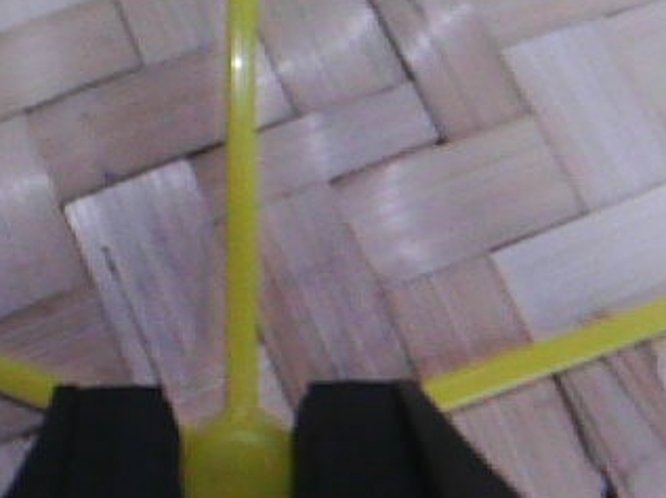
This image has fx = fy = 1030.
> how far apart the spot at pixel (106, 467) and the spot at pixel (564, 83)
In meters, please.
0.09 meters
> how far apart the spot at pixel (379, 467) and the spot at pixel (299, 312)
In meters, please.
0.04 meters
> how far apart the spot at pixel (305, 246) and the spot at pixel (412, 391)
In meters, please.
0.03 meters
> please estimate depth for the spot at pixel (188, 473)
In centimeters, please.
12 centimeters
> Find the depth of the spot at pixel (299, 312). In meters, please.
0.14 meters
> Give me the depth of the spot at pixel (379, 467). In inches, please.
4 inches
